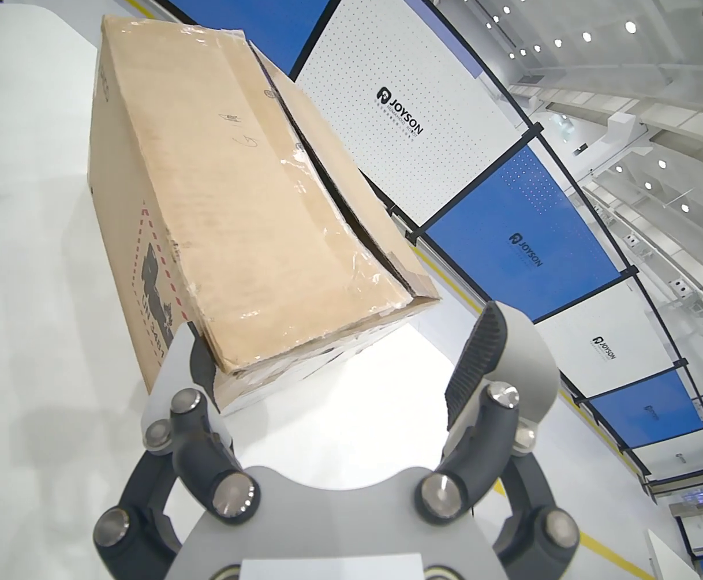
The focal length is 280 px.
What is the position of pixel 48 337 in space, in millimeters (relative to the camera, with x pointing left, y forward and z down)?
(246, 212, 38)

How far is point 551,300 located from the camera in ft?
8.618

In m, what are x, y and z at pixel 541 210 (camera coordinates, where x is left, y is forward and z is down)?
(-1.500, 2.204, -0.615)

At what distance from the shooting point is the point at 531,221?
2.271 meters

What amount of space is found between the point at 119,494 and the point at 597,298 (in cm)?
329.0

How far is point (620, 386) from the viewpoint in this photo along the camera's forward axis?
9.619ft

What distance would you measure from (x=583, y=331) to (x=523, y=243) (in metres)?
1.176

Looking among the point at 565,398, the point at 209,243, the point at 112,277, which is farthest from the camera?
the point at 565,398

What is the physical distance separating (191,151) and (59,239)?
18.2cm

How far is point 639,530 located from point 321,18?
16.632 feet

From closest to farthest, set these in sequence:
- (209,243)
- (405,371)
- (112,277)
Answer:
(209,243) → (112,277) → (405,371)

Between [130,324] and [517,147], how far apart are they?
244.9cm

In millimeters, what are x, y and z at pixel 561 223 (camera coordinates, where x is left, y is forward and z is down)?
(-1678, 2217, -521)

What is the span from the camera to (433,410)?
46.1 cm

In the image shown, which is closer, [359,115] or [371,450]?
[371,450]

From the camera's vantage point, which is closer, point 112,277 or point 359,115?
point 112,277

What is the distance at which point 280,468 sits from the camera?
10.65 inches

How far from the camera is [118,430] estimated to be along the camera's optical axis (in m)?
0.210

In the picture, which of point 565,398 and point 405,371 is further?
point 565,398

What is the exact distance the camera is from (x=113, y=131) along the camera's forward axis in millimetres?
211

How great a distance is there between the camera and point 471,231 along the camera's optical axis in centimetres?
245.4

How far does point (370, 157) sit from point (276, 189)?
2260mm

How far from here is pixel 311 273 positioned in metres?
0.204
